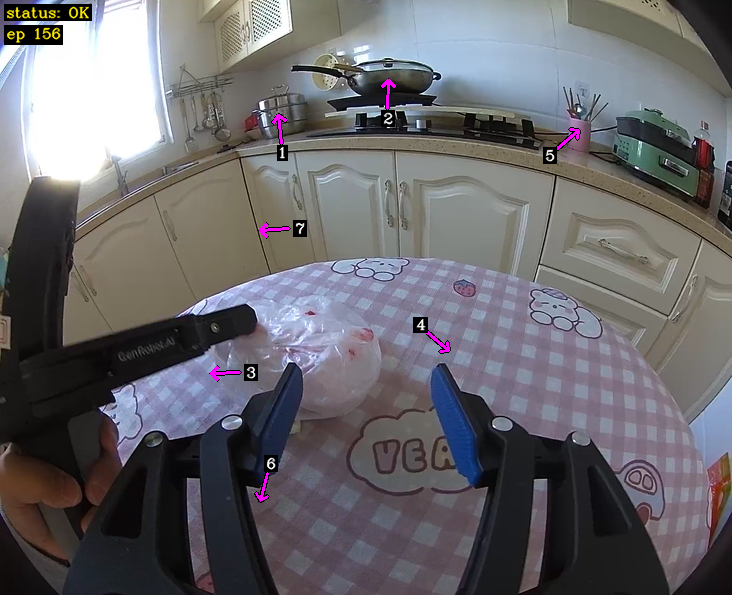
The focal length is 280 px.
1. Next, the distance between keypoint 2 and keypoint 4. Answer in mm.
roughly 938 mm
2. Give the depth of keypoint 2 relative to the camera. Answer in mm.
roughly 739 mm
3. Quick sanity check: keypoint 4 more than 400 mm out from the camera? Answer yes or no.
no
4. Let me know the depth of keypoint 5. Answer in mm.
roughly 584 mm
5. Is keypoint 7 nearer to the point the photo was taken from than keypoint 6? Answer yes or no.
no
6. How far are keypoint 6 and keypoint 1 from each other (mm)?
roughly 1575 mm
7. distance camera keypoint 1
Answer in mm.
roughly 1207 mm
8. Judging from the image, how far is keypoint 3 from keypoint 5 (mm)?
roughly 1077 mm
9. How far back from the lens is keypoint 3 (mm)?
roughly 200 mm
